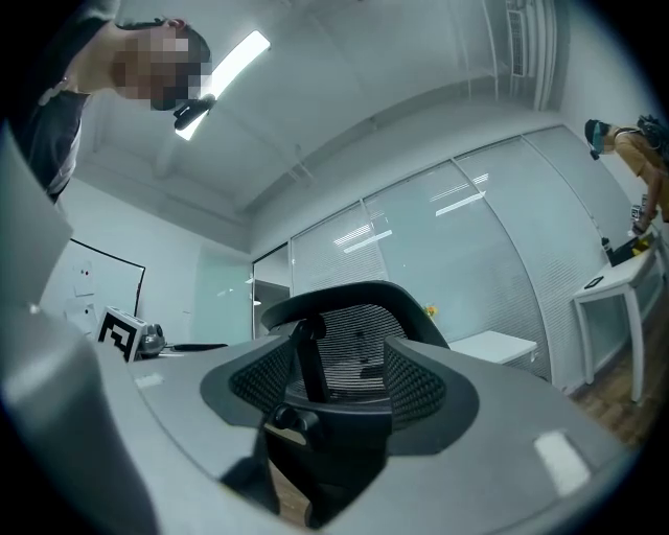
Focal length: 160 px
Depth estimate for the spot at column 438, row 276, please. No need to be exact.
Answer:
1.1 m
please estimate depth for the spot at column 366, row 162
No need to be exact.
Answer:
1.8 m
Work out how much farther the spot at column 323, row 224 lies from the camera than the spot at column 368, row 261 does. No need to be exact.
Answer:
0.4 m
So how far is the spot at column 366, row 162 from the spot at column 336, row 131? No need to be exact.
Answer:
0.6 m
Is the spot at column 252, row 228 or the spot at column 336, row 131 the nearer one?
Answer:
The spot at column 336, row 131
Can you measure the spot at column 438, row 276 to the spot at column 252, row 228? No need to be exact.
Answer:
3.0 m
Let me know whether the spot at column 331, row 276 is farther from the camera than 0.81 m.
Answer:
Yes
